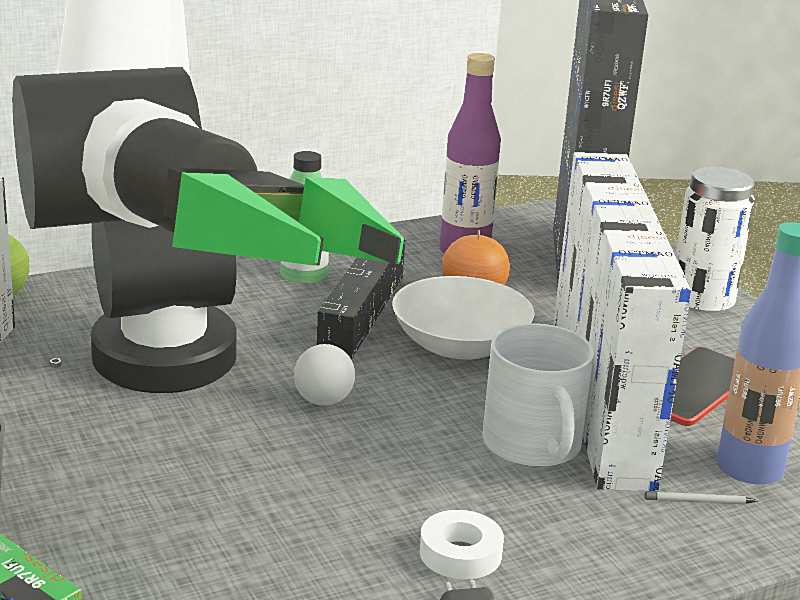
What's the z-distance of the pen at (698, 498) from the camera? 1.20 m
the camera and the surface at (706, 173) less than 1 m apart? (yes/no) no
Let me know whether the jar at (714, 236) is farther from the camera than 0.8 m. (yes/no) yes
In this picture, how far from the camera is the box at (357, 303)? 1.40 m
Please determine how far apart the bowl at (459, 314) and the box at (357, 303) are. 0.13 m
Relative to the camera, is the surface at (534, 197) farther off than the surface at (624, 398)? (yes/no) yes
